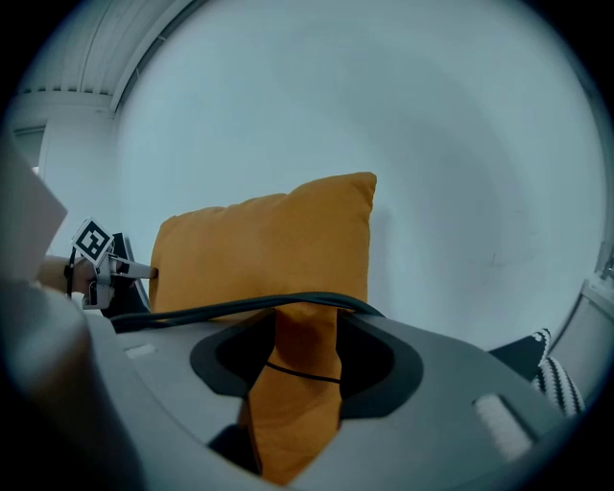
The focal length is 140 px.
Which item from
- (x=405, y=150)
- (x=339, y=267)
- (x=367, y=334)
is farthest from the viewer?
(x=405, y=150)

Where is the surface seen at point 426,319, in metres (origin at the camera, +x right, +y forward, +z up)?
(0.240, 0.224, -0.156)

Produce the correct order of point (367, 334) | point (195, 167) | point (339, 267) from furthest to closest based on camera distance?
point (195, 167), point (339, 267), point (367, 334)

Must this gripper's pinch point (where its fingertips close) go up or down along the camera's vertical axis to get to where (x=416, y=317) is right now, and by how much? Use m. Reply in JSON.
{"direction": "down", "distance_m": 0.097}

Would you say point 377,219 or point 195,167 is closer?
point 377,219

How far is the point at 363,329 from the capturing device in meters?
0.061

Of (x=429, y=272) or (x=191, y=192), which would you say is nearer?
(x=429, y=272)

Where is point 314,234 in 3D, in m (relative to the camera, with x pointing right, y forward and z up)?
(0.005, 0.104, 0.006)

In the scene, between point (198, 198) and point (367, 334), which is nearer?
point (367, 334)

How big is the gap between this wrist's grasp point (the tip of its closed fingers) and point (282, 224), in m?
0.067

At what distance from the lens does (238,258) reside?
0.103 metres

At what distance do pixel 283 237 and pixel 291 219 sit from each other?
0.015 m

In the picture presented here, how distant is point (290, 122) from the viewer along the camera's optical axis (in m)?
0.214

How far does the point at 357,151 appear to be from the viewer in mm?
198

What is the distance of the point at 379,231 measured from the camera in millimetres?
219

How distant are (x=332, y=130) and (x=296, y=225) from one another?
20.0 centimetres

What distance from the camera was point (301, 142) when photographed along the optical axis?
0.717 ft

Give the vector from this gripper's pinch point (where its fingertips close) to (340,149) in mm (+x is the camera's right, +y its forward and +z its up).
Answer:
(59, 99, 202)

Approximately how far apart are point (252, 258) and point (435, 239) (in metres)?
0.266

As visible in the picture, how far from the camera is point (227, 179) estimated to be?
0.275 m

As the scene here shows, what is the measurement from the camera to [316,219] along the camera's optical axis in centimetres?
10.6

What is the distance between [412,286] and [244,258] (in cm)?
27.1

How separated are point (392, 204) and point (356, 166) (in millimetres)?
83

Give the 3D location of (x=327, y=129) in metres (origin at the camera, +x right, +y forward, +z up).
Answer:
(0.033, 0.202, 0.185)

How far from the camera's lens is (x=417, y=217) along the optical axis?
7.68 inches

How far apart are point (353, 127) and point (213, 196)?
0.318 meters

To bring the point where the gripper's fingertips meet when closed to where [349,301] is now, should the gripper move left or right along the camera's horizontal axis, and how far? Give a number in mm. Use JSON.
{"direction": "right", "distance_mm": 32}
